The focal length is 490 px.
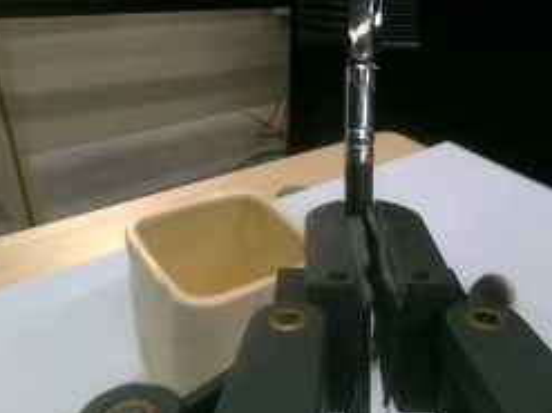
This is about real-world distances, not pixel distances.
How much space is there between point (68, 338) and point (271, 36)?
1626 millimetres

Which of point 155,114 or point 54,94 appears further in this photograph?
point 155,114

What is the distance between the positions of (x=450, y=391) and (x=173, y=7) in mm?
1136

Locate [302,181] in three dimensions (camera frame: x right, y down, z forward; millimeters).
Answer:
(32, -29, 567)

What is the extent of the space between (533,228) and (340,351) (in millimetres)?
470

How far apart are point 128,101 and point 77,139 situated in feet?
0.625

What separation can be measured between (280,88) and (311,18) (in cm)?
188.3

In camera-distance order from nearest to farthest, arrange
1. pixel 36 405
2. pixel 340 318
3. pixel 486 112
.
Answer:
pixel 340 318 < pixel 36 405 < pixel 486 112

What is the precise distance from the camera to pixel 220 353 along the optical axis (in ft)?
0.721

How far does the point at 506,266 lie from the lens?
417 millimetres

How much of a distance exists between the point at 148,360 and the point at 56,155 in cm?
152.3

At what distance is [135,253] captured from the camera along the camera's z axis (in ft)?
0.770

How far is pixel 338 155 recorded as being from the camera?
636 mm

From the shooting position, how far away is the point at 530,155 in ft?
3.415

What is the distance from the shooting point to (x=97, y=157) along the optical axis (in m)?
1.753

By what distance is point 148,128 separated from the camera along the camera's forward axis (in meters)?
1.629

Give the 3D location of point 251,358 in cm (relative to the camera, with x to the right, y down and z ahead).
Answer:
(-0.3, 1.9, 6.2)

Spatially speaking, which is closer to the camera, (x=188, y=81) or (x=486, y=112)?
(x=486, y=112)

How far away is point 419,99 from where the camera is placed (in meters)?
1.317

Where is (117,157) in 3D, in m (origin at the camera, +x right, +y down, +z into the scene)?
(-0.569, -0.178, 1.805)

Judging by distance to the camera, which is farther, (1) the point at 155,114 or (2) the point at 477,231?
(1) the point at 155,114

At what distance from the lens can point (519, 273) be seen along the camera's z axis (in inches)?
16.13

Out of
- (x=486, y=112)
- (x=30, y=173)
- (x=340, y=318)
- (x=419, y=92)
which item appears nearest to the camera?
(x=340, y=318)
